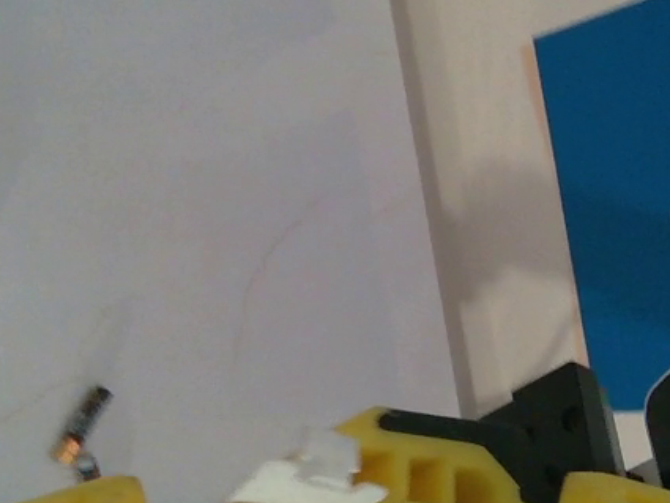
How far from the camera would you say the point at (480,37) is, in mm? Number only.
714

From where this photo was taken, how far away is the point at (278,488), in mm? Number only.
119

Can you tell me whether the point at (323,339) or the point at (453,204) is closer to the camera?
point at (323,339)

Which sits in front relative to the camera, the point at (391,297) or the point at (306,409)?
point at (306,409)

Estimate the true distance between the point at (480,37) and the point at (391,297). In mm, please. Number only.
331

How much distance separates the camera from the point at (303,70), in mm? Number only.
543

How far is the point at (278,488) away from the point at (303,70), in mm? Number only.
471

